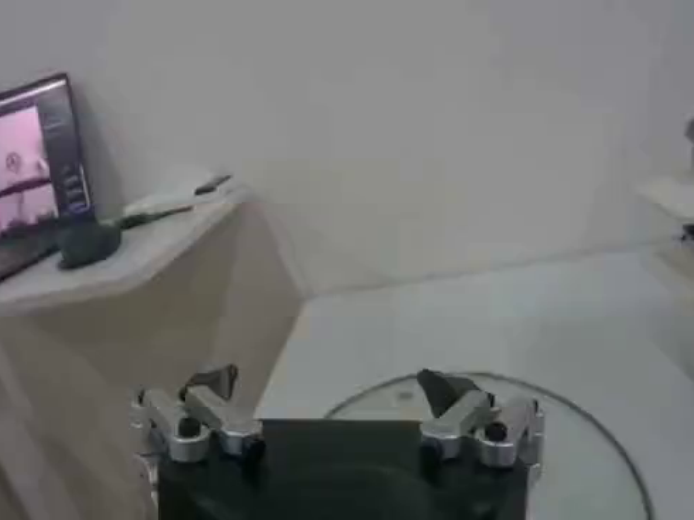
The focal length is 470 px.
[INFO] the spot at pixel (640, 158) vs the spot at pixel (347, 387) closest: the spot at pixel (347, 387)
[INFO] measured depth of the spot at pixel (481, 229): 72.6 cm
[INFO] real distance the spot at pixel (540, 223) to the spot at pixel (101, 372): 89.6 cm
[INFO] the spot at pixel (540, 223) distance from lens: 71.1 cm
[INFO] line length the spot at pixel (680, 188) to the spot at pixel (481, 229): 39.6 cm
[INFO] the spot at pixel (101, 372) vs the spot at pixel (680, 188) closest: the spot at pixel (680, 188)
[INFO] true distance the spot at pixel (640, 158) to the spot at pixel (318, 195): 45.1 cm
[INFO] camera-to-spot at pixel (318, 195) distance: 74.6 cm
